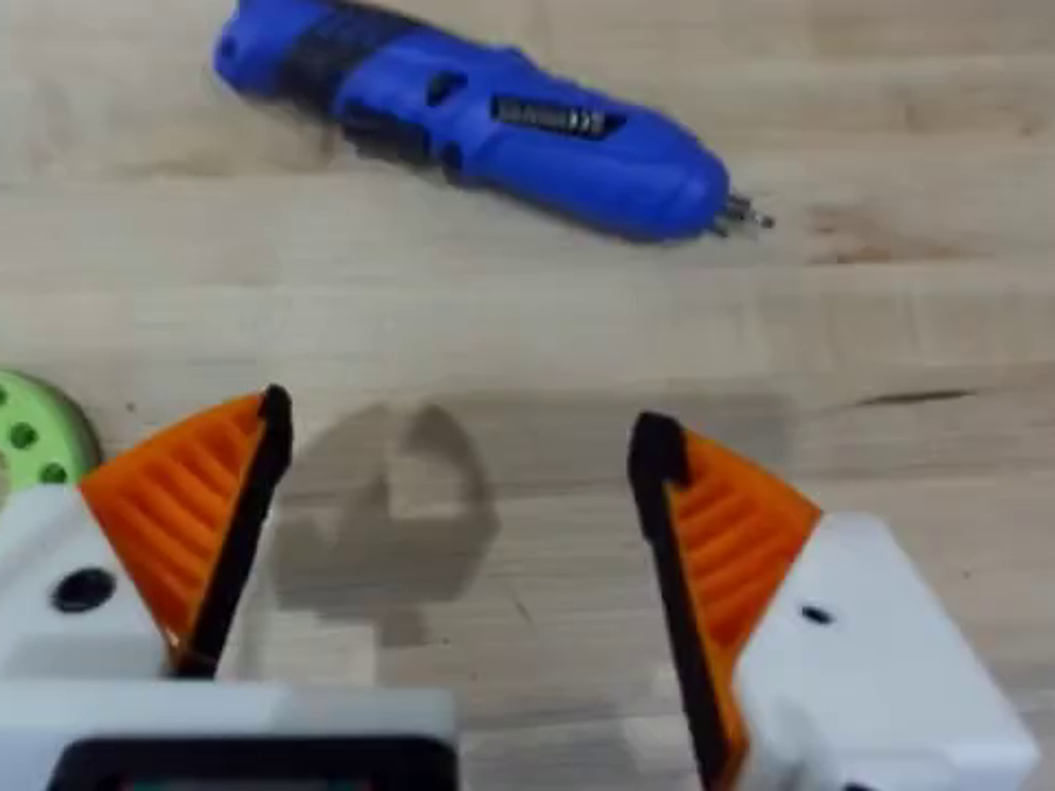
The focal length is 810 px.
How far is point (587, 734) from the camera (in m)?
0.317
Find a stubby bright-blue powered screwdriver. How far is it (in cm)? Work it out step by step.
Position in the image: (440, 99)
Edge pixels: (479, 183), (521, 54)
Size in pixels = sqrt((521 - 479)**2 + (183 - 54)**2) = 136 px
Real size ~ 5.1 cm
Distance from the camera = focal length * real size / size in pixels = 810 * 5.1 / 136 = 30.4 cm
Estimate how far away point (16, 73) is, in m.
0.334
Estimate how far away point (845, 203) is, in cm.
34.5
